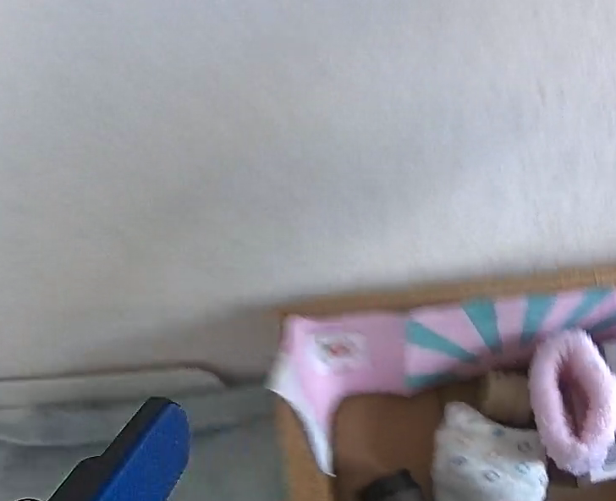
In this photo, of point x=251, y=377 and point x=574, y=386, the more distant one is point x=251, y=377.
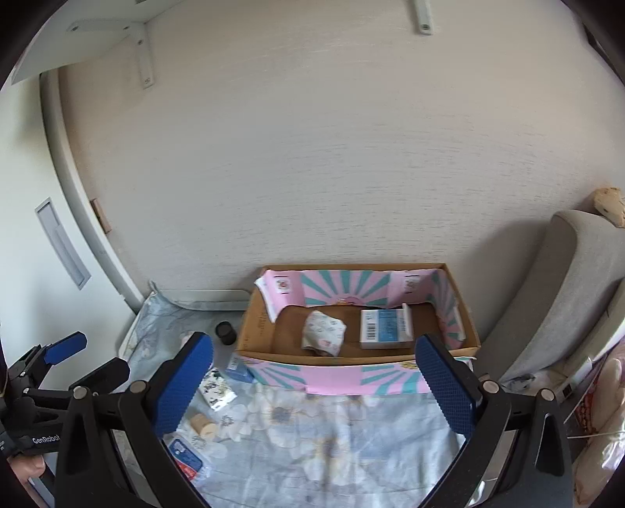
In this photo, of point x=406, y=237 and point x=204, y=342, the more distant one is point x=406, y=237.
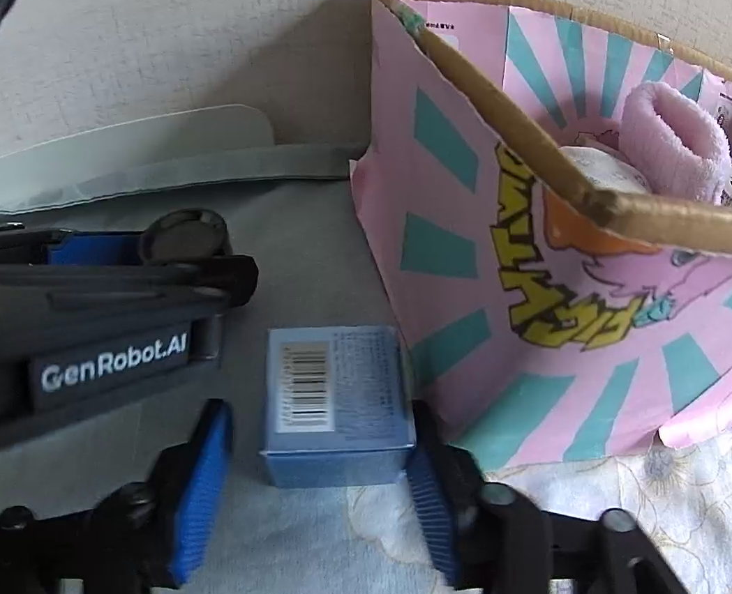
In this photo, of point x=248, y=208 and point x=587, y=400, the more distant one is point x=248, y=208.
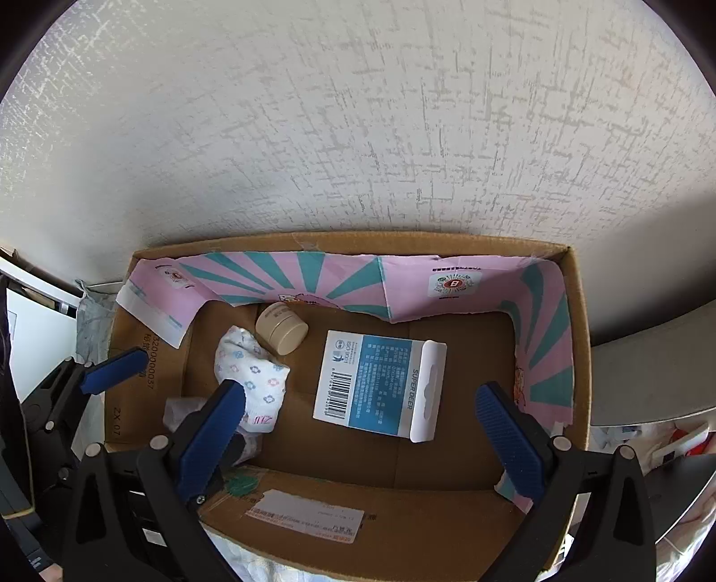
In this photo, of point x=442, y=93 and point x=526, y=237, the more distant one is point x=526, y=237.
